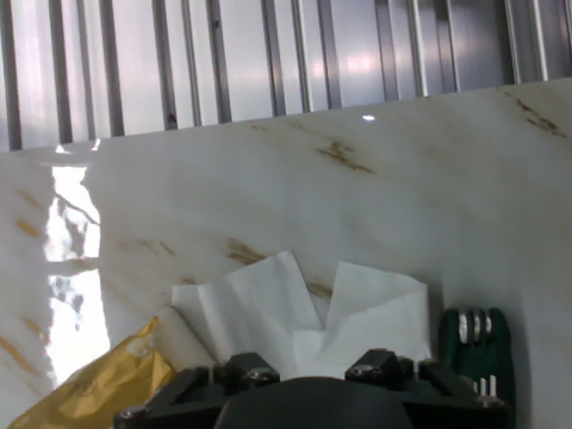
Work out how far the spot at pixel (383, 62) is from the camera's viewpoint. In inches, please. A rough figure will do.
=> About 15 inches
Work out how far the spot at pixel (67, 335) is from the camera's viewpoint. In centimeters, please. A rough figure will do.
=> About 40 centimeters
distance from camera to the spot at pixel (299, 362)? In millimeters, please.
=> About 372 millimeters
